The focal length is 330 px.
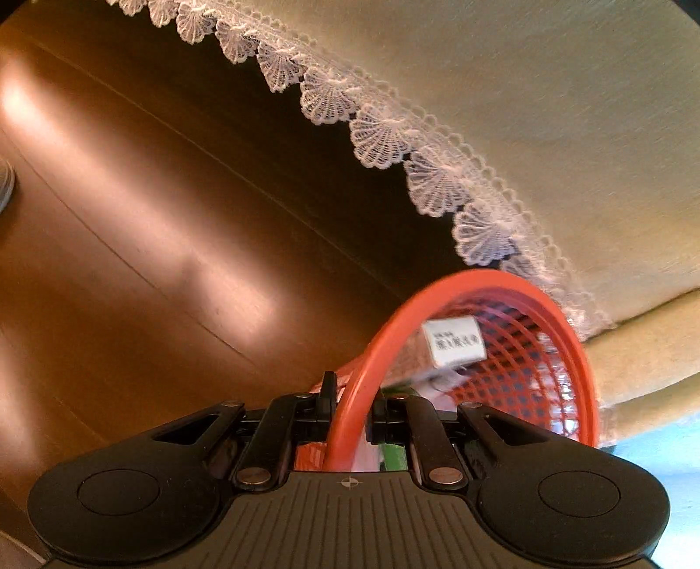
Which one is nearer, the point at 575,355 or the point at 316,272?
the point at 575,355

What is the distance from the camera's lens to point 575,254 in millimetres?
182

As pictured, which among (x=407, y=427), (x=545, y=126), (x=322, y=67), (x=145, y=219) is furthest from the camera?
(x=145, y=219)

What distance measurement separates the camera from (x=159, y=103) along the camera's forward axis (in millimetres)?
246

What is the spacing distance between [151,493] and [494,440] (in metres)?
0.075

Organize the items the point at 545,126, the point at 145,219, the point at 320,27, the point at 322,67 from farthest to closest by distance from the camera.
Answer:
the point at 145,219
the point at 322,67
the point at 320,27
the point at 545,126

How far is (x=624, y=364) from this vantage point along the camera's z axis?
0.194 m

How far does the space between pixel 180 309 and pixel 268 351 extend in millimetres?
83

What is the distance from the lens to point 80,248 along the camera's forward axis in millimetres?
219

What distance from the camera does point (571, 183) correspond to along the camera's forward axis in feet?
0.502

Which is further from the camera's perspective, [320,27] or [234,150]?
[234,150]

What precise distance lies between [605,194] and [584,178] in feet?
0.055

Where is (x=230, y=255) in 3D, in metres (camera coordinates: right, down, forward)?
(-0.107, -0.045, 0.268)

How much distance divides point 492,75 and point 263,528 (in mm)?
210

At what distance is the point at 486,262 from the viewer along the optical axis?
0.219 meters

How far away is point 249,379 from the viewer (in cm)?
25.7

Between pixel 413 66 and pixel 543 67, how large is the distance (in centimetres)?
7.9

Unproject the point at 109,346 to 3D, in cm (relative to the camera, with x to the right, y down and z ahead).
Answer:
(-20.4, 3.2, 21.6)

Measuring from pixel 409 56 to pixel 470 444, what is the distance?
201 mm

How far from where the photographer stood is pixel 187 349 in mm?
243

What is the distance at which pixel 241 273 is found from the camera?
269 mm

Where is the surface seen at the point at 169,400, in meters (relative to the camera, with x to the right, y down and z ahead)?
(-0.149, 0.075, 0.228)

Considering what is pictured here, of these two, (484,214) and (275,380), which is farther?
(275,380)
